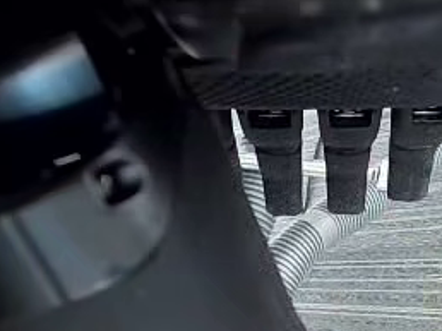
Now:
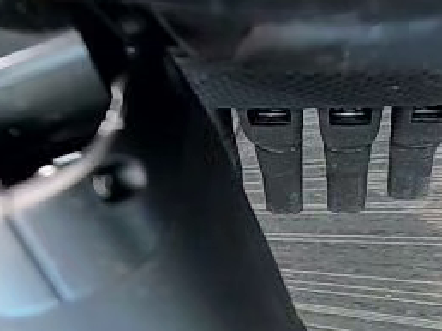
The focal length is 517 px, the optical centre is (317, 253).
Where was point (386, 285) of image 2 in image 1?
out of view
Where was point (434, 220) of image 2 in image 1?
out of view
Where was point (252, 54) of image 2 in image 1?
on the gripper
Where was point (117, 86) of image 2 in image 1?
on the gripper
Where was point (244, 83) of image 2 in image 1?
on the gripper
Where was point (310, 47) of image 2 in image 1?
on the gripper
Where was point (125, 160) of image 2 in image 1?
on the gripper
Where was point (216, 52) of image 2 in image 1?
on the gripper
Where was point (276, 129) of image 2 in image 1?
on the gripper
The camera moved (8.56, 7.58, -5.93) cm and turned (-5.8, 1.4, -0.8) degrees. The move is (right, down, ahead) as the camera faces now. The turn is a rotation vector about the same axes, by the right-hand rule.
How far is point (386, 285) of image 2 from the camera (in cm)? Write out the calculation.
In image 1: out of view, so can't triangulate
Depth by eye ≈ 74.0 cm
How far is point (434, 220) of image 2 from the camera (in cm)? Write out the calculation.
In image 1: out of view, so can't triangulate
Depth by eye ≈ 69.0 cm
